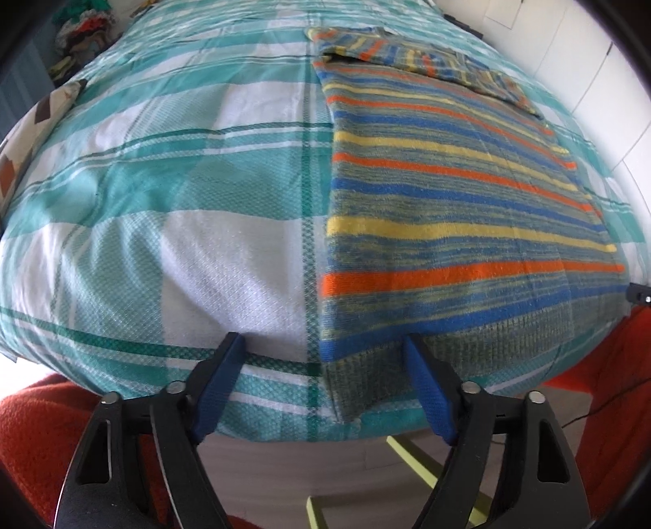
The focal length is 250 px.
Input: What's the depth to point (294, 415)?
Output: Approx. 10.1 centimeters.
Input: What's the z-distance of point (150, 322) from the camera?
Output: Approx. 9.6 centimeters.
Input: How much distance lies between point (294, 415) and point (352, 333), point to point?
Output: Approx. 4.7 centimeters.
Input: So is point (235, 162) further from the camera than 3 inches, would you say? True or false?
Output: True.
